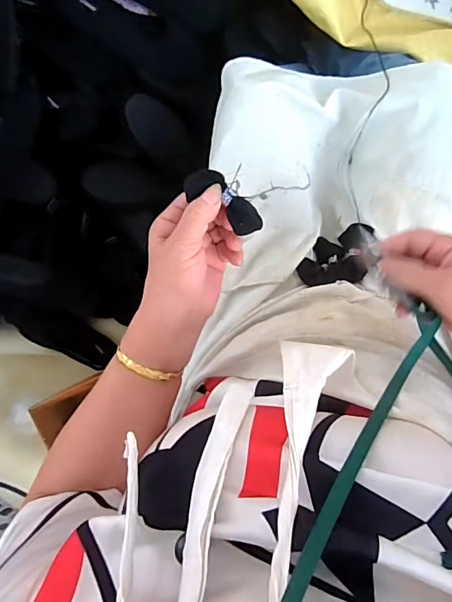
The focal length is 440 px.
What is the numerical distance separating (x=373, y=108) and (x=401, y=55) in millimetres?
131

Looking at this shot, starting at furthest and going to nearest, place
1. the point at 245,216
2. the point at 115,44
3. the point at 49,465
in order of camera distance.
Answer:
the point at 115,44, the point at 49,465, the point at 245,216

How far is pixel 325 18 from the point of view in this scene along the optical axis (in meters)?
0.597

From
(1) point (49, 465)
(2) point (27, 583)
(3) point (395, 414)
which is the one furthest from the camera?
(1) point (49, 465)

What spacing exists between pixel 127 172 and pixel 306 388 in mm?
686

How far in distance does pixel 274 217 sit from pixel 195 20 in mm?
398

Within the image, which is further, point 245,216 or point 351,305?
point 351,305

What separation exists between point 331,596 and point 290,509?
40mm

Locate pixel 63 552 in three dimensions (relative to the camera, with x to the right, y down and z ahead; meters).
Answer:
(-0.084, 0.131, 0.235)

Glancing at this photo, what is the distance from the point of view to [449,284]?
34.2 centimetres

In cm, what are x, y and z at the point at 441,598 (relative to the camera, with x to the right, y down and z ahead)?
(10.2, 14.1, 20.0)

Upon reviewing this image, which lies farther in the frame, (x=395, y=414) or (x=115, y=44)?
(x=115, y=44)

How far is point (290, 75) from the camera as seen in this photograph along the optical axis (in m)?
0.575

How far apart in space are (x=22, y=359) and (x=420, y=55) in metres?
0.938

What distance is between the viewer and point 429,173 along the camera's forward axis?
0.493m

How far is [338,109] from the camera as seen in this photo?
0.563m

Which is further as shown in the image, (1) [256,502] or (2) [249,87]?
(2) [249,87]

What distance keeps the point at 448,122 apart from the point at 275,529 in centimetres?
48.5

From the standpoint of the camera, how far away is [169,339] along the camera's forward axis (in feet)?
1.213

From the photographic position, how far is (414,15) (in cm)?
62.4

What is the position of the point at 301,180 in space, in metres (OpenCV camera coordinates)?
(0.098, -0.155, 0.559)

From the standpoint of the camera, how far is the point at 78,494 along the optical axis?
1.126ft

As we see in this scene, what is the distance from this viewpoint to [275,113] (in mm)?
547
